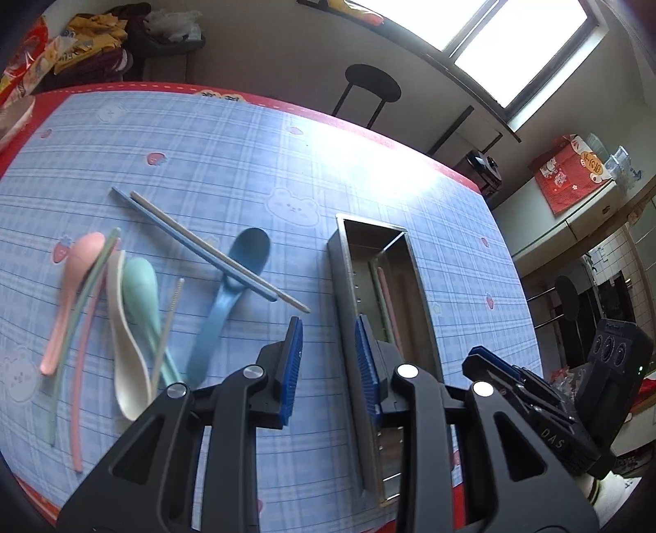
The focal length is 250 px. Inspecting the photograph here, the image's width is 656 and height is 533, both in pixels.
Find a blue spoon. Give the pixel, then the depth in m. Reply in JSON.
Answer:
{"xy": [230, 295], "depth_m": 0.199}

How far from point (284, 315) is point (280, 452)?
12.7 cm

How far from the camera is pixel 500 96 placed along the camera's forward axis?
1.11 metres

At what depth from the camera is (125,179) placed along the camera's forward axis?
0.21 m

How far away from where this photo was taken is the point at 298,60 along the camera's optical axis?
83.8cm

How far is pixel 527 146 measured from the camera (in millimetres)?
1257

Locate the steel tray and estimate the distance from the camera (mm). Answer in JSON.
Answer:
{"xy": [340, 263], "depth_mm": 247}

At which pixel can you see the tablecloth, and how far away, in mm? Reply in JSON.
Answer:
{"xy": [246, 164], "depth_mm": 295}

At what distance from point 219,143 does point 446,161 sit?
5.119 feet

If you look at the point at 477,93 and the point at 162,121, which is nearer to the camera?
the point at 162,121

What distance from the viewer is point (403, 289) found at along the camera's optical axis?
284 mm

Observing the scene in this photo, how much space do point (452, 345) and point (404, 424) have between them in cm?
28.2

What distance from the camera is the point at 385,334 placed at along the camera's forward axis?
0.861 ft

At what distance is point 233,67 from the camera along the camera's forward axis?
0.81 metres

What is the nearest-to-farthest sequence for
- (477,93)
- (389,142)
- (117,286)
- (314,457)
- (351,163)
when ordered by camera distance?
(117,286), (314,457), (351,163), (389,142), (477,93)

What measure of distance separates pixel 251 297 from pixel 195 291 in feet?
0.17

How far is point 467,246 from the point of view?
43.4 cm

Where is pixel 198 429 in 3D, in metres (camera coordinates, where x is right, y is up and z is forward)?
(-0.043, -0.055, 0.062)

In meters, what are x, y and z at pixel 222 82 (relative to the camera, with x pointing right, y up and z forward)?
(-0.483, 0.824, 0.860)

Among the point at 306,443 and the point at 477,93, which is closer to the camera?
the point at 306,443
